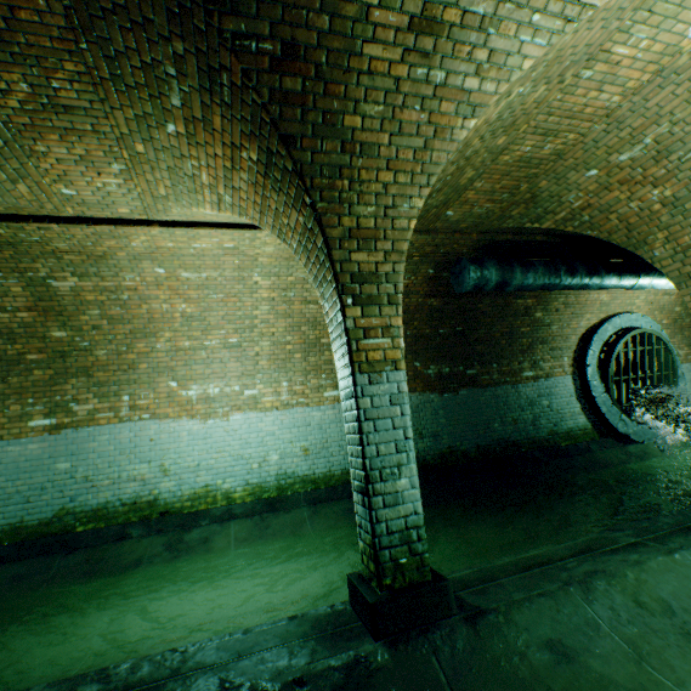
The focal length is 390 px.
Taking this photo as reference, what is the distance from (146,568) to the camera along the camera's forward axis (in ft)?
19.5

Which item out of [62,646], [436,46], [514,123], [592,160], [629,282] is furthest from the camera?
[629,282]

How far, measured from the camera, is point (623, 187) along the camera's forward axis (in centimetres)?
488

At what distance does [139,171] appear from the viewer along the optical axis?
426cm

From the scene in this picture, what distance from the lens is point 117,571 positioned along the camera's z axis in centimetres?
596

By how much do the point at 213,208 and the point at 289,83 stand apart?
221 cm

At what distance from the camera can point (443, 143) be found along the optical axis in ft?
10.4

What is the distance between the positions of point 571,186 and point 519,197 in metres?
0.68

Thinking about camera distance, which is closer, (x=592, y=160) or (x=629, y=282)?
(x=592, y=160)

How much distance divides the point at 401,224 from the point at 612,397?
30.4 feet

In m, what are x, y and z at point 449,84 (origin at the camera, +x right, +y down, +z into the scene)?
(0.82, -2.04, 2.92)

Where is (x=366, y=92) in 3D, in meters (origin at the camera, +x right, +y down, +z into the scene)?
(0.16, -1.88, 2.82)

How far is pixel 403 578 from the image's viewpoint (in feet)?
9.51

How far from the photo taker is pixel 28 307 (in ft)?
21.0

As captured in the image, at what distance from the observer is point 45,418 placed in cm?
676

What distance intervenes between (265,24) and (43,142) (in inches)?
107

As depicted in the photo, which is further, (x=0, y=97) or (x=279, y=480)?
(x=279, y=480)

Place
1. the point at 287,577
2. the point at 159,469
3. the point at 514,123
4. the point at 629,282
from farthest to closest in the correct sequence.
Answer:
the point at 629,282
the point at 159,469
the point at 287,577
the point at 514,123

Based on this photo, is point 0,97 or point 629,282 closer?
point 0,97

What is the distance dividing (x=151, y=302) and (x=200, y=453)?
2843mm

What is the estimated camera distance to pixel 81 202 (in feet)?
15.5

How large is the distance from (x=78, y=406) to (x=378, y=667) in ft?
21.6

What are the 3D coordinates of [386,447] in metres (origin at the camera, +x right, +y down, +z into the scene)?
(0.33, 0.79, 3.06)
